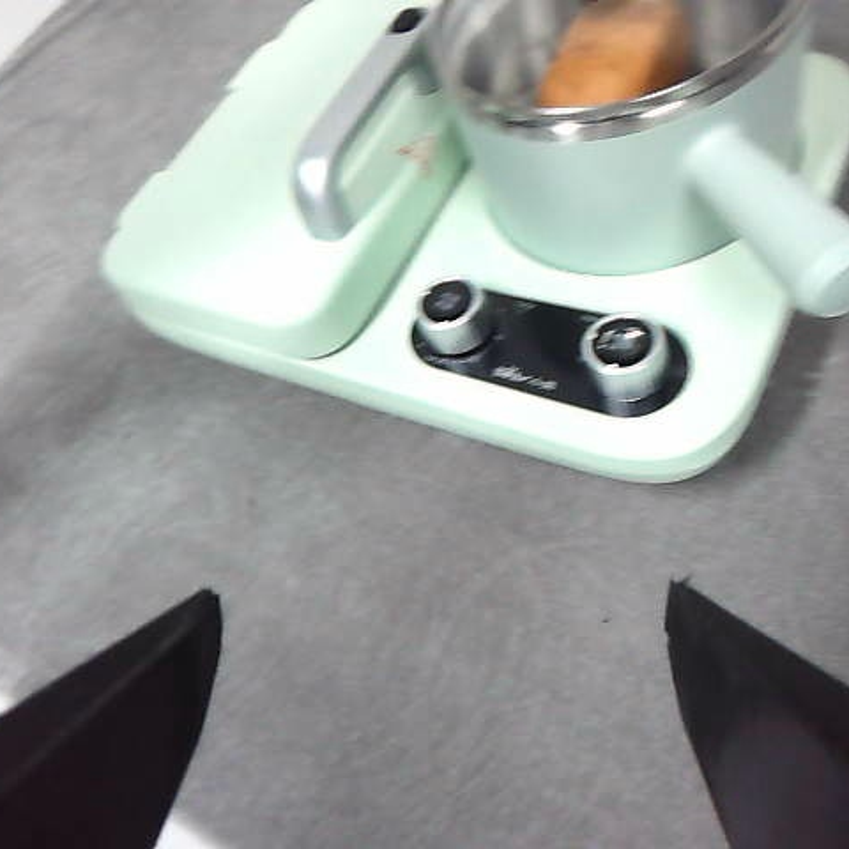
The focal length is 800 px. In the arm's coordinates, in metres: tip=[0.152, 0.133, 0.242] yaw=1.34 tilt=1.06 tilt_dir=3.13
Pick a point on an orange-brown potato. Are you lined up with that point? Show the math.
Orange-brown potato: pixel (627, 48)
Spot straight below the gripper: below the picture
Error right in the picture ~ 0.049 m
Error up in the picture ~ 0.268 m
Picture right, in the arm's axes = (cos(yaw), sin(yaw)) = (cos(1.34), sin(1.34)) = (0.229, 0.973)
Picture up, in the arm's axes = (-sin(yaw), cos(yaw)) = (-0.973, 0.229)
Move = error right * picture right + error up * picture up = 0.049 * (0.229, 0.973) + 0.268 * (-0.973, 0.229) = (-0.250, 0.109) m
New position = tip + move = (0.152, 0.133) + (-0.250, 0.109) = (-0.098, 0.242) m
Length of the move = sqrt((-0.250)**2 + 0.109**2) = 0.273 m
Lined up (within 0.02 m)? 0.273 >= 0.02, so no
